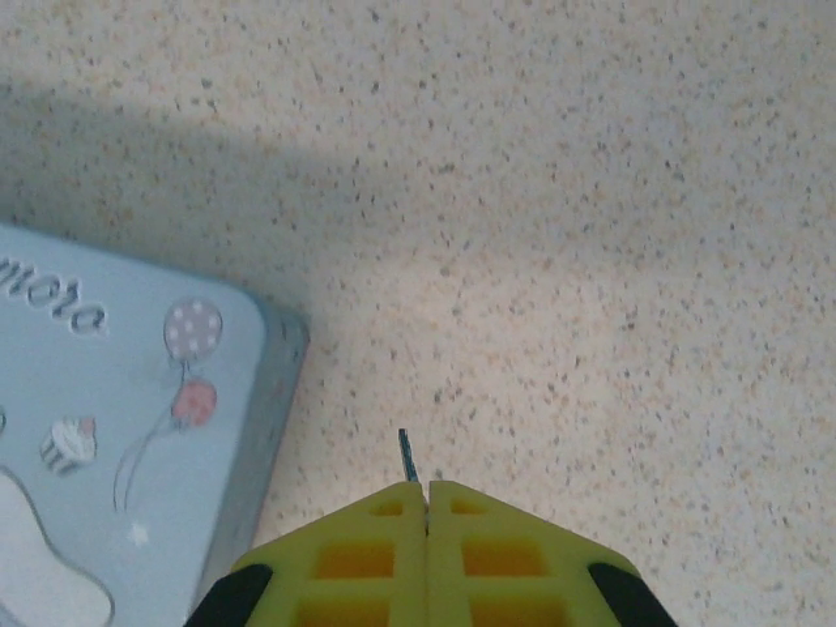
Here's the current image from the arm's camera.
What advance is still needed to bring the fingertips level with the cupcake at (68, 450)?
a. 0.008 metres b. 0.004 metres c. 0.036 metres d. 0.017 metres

c.

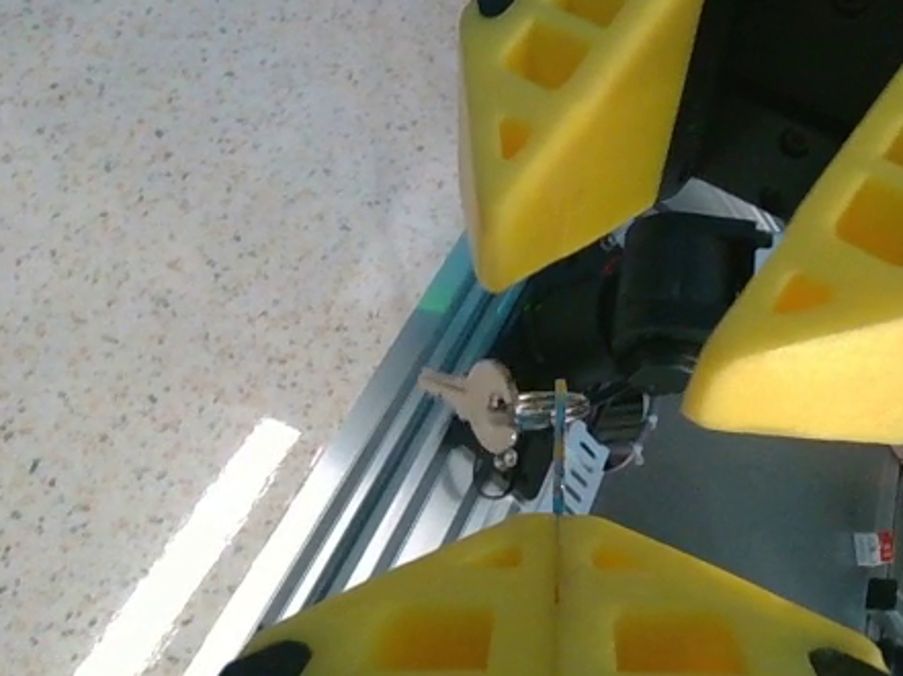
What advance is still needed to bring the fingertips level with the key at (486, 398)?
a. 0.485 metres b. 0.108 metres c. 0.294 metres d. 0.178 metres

c.

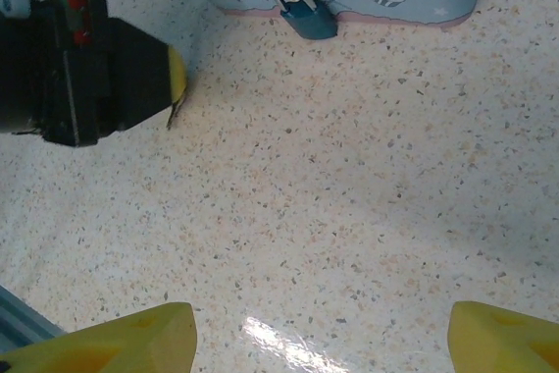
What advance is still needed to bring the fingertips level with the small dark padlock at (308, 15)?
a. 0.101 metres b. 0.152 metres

b.

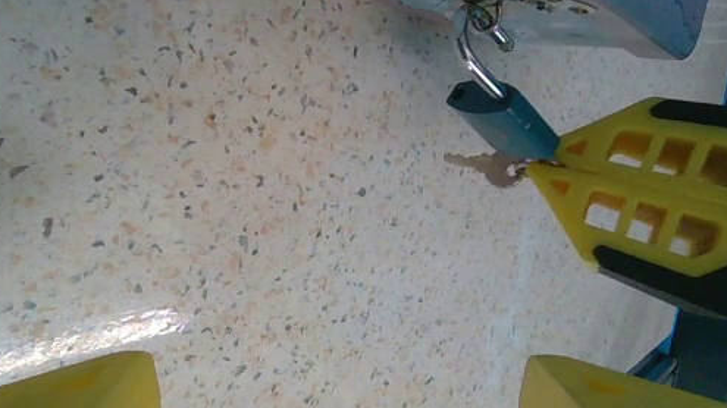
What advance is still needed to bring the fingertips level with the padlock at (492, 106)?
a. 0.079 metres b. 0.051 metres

a.

